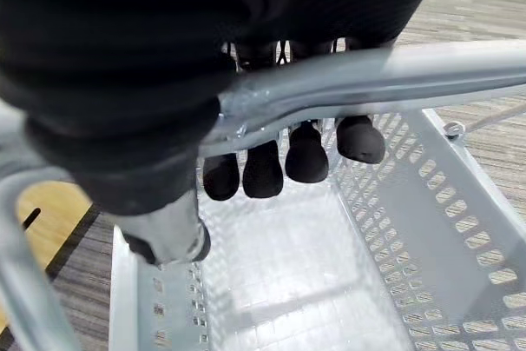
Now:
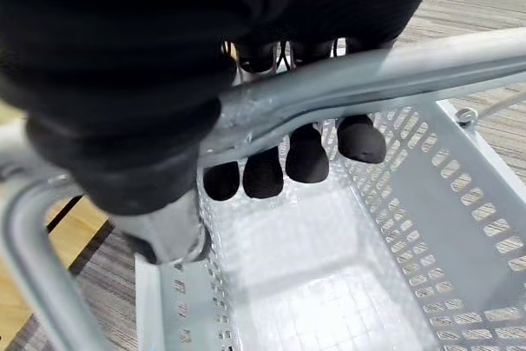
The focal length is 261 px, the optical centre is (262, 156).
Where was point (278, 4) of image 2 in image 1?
on the gripper
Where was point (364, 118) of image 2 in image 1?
on the gripper
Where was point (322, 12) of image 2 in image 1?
on the gripper
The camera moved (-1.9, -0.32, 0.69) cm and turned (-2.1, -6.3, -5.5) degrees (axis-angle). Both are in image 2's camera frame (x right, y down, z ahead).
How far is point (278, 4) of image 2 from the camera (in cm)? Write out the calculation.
Match in image 1: it moves with the camera, so can't triangulate
Depth ≈ 6.0 cm
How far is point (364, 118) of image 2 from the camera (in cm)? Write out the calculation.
Match in image 1: it moves with the camera, so can't triangulate
Depth ≈ 10.6 cm
